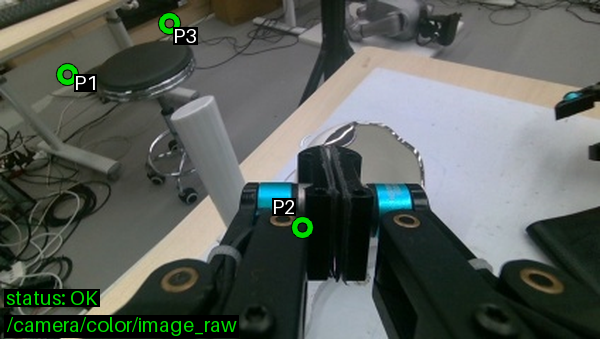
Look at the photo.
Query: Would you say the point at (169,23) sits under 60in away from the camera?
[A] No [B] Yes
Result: A
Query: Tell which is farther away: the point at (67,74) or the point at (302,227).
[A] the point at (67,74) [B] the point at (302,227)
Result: A
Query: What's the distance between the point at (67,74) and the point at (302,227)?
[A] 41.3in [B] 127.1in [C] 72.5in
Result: C
